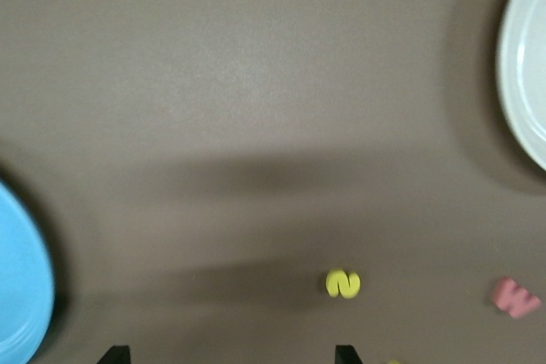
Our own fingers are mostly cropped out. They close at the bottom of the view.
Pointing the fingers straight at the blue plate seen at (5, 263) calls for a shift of 17 cm left and 2 cm up.
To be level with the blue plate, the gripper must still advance 9 cm.
